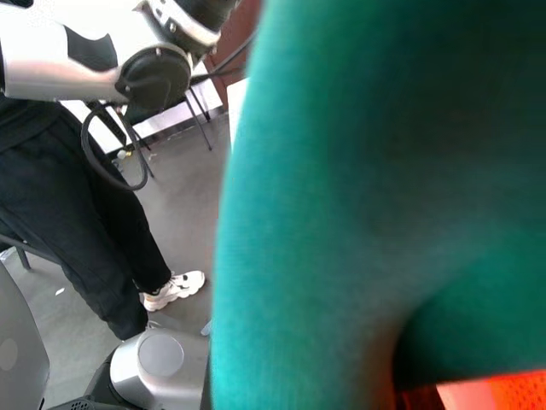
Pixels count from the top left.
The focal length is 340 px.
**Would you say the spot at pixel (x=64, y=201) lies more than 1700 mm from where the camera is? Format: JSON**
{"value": false}

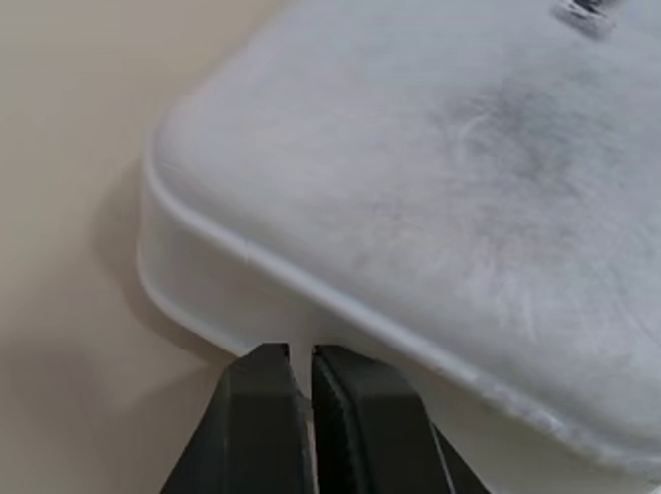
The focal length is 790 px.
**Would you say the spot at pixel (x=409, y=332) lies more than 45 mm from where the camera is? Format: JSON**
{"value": true}

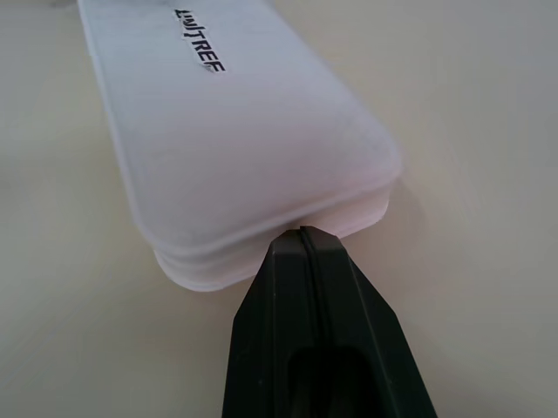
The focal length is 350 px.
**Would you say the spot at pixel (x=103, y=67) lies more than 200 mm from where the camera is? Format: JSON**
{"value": false}

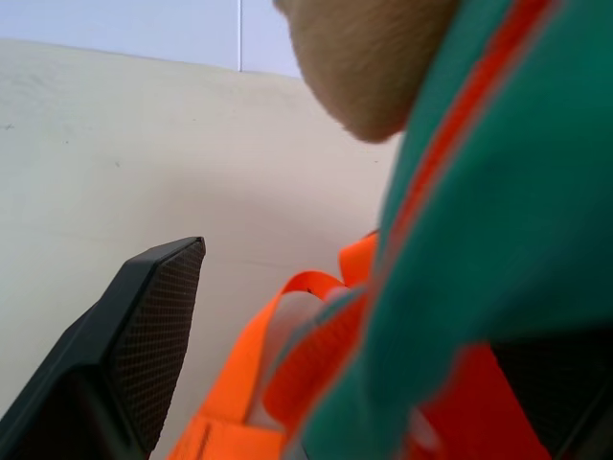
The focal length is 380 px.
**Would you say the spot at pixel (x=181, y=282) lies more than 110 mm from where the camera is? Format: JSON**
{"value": false}

